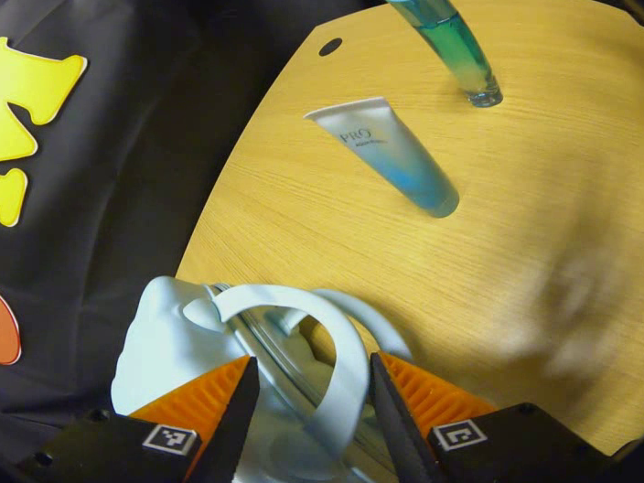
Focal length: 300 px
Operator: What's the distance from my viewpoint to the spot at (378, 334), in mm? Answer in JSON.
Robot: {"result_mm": 157}
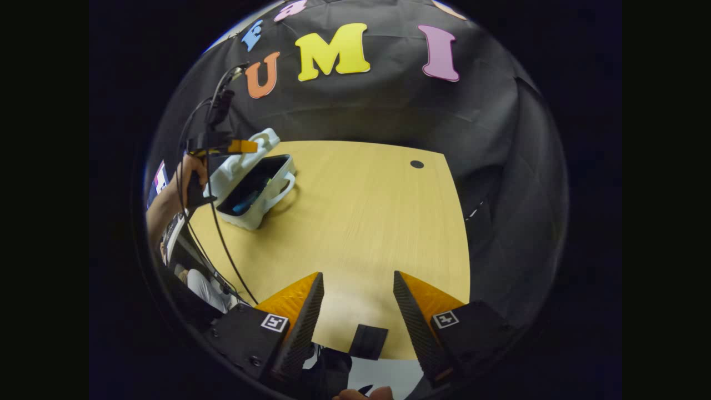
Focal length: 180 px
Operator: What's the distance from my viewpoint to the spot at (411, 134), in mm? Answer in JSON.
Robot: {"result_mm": 711}
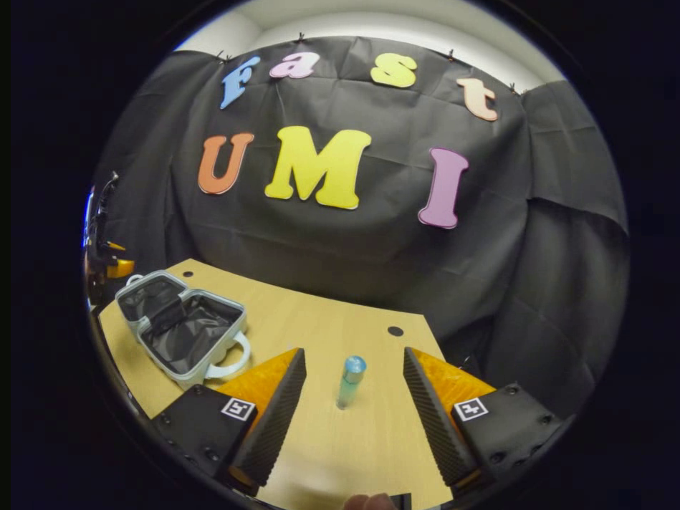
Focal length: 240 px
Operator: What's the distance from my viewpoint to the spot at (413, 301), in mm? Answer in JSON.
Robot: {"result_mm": 848}
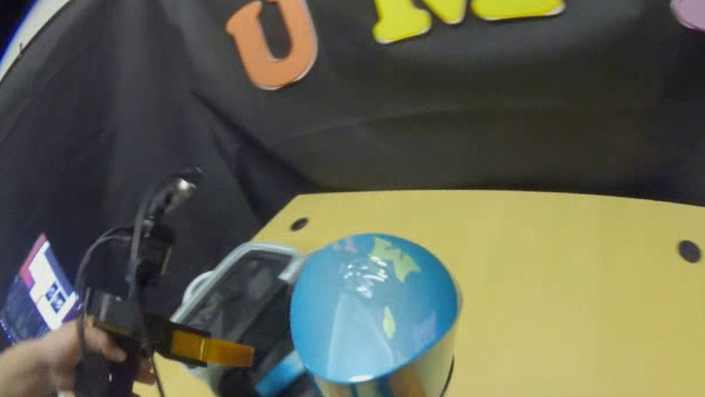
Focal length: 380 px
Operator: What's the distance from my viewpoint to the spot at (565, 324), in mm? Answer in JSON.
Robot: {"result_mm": 401}
